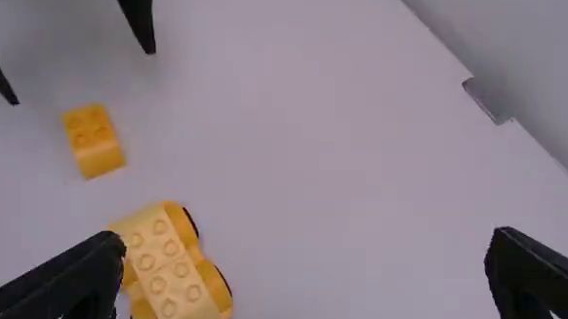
<question>If the wrist camera were remounted upside down, on which side of the gripper would the yellow toy car show up in its photos, right or left?</question>
<answer>Right.</answer>
<question>Suppose the gripper grabbed at its current spot and missed the paler yellow block near (96, 148); from the camera's view, was the miss to the left or right of the paler yellow block near (96, 148)?</question>
<answer>Right.</answer>
<question>Using screen coordinates where y increases downward, is the dy needed to move a cursor from the yellow toy car to the paler yellow block near (96, 148) positive or negative?</question>
<answer>Negative.</answer>
<question>Suppose the image were accidentally flipped top-to-bottom. On which side of centre would the yellow toy car then be, left or right?</question>
<answer>Left.</answer>
